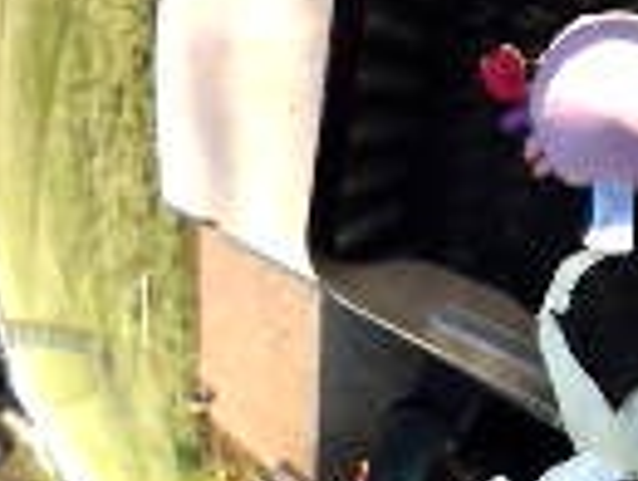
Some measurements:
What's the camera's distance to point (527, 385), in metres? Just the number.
0.206

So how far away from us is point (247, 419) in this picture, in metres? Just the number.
1.704

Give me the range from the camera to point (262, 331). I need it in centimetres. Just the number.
142.9

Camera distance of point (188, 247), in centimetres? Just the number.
161.0

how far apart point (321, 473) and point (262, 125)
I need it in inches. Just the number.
60.8

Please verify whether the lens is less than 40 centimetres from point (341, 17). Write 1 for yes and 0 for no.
1

